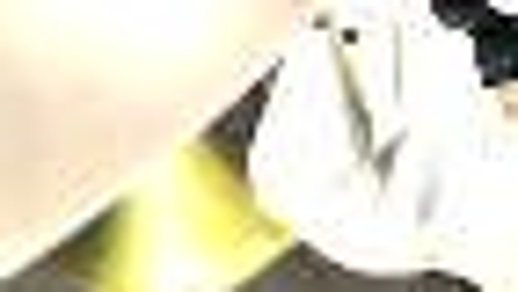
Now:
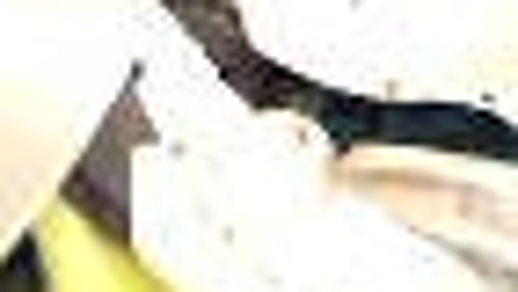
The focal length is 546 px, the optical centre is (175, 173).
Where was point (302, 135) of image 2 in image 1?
[455, 59]
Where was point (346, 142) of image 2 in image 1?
[494, 77]
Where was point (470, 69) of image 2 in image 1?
out of view
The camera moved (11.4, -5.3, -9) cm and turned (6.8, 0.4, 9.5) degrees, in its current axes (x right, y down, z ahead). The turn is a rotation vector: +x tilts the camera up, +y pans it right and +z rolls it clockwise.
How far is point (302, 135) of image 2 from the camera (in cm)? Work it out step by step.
Match in image 1: (455, 59)
Lens distortion: too large to triangulate
Depth by eye ≈ 60.6 cm
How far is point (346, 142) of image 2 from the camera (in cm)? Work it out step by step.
Match in image 1: (494, 77)
Lens distortion: too large to triangulate
Depth by eye ≈ 61.9 cm
